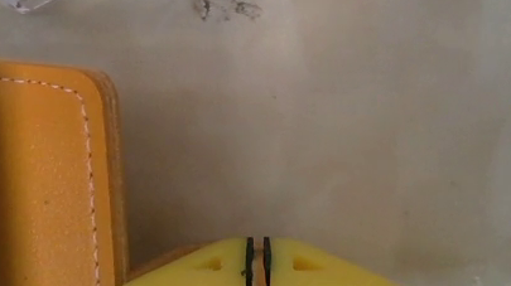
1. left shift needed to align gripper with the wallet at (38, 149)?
Yes.
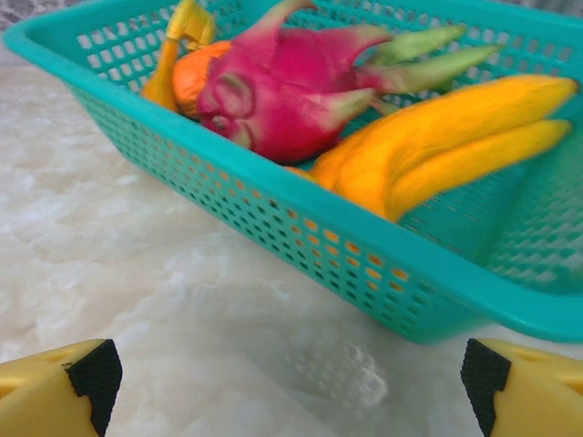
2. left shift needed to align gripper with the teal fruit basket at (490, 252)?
No.
